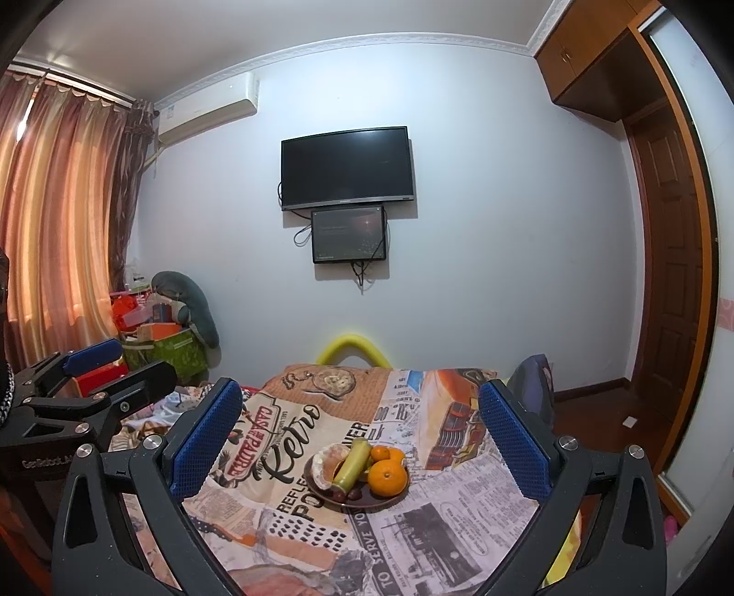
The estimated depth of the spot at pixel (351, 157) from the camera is 1.4 metres.
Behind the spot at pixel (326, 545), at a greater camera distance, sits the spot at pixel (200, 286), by 1.4 metres.
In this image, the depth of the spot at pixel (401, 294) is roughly 1.5 metres.
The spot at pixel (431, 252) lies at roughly 1.5 metres from the camera.
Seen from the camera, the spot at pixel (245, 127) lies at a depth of 1.5 metres.
